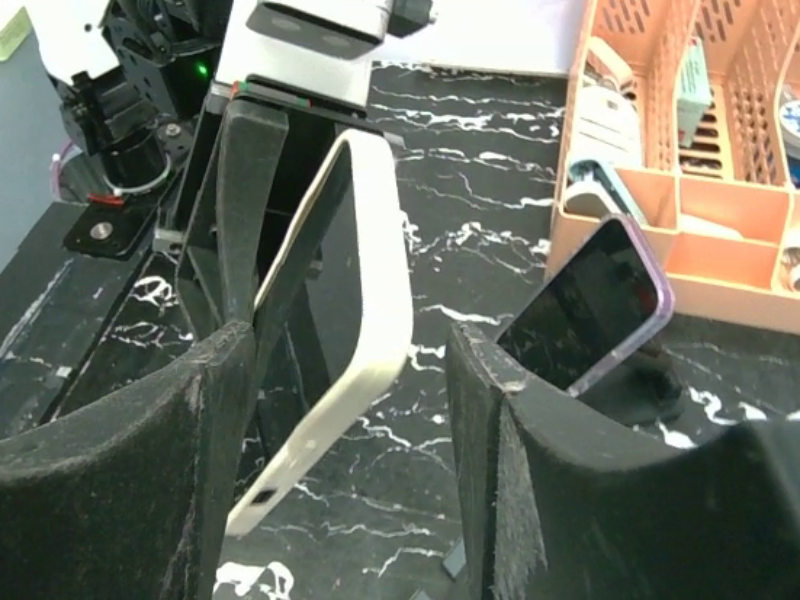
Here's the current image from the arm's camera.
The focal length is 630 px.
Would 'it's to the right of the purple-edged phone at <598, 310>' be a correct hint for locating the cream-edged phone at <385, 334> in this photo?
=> no
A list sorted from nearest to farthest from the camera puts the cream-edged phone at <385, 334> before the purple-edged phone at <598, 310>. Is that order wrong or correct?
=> correct
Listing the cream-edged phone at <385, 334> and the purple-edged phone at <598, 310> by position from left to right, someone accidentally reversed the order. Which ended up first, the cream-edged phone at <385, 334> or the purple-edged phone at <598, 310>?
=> the purple-edged phone
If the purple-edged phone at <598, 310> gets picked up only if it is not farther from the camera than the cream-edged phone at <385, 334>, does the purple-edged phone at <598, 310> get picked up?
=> no
